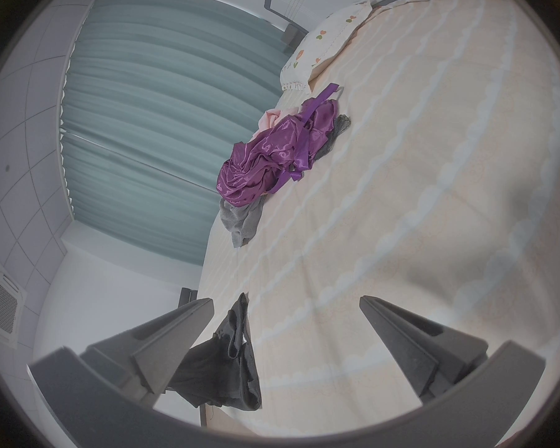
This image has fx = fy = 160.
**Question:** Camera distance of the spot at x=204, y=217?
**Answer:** 198cm or so.

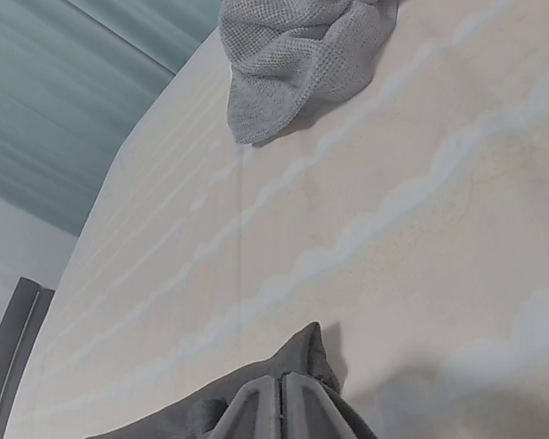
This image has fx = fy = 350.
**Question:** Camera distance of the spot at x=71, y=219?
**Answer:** 230cm or so.

